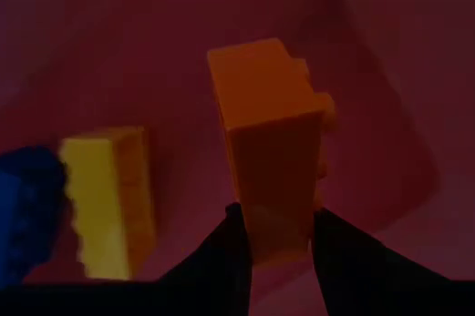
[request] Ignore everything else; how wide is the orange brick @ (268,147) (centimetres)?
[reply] about 2.0cm
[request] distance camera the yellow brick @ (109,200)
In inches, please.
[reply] about 4.8in
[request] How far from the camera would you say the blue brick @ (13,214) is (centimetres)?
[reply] about 12.3cm
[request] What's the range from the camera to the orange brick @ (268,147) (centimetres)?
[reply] about 6.1cm
